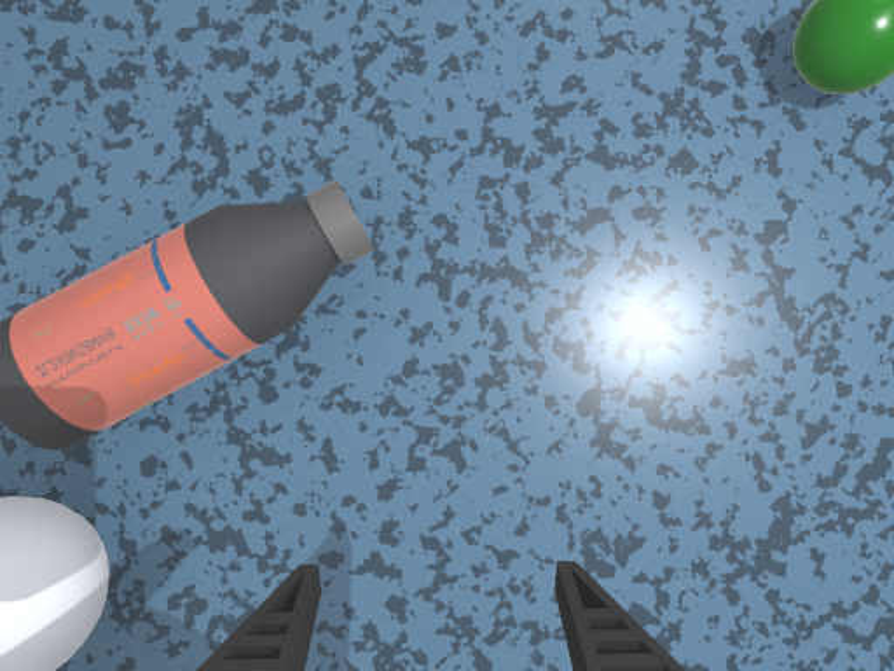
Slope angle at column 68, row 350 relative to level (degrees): 5 degrees
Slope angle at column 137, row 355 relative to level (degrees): 32 degrees
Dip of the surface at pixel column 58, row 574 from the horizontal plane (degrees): 65 degrees
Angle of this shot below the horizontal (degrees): 86 degrees
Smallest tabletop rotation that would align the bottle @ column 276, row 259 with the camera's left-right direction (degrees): 29 degrees
